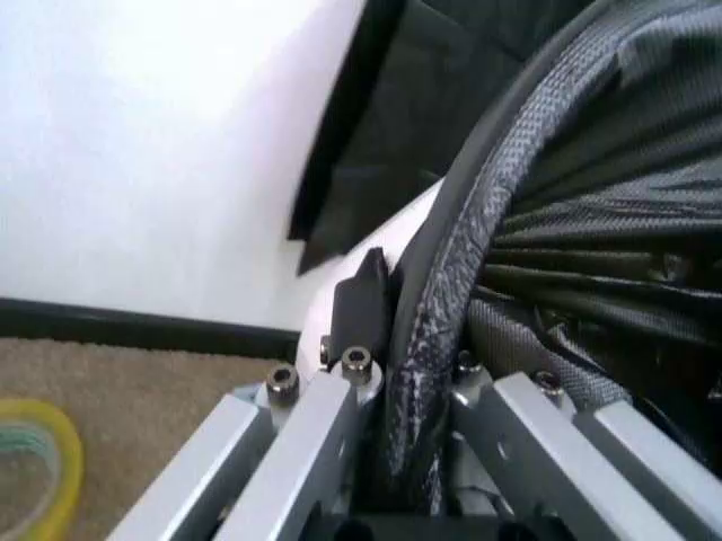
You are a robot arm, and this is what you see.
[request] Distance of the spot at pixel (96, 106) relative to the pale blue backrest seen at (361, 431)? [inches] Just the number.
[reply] not found
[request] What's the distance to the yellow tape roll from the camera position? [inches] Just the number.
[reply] 15
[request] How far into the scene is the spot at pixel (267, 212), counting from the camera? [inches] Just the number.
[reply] 16
